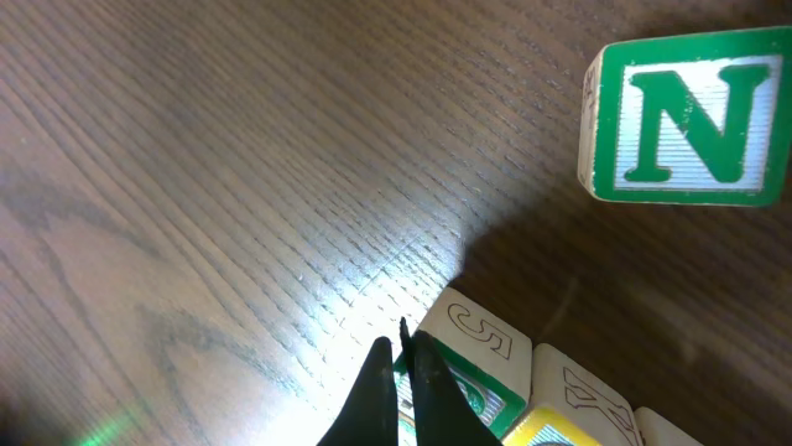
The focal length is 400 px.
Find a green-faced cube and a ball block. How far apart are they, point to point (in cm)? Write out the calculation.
Green-faced cube: at (686, 123), depth ≈ 6.9 cm
Ball block: at (485, 348), depth ≈ 9.9 cm
Gap in the image plane ≈ 5.6 cm
Depth gap = 9.9 - 6.9 = 3.0 cm
Distance = √(gap in the image plane² + depth gap²) = √(5.6² + 3.0²) = 6.4 cm
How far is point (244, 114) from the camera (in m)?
0.14
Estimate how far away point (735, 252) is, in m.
0.10
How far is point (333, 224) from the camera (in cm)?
13.1
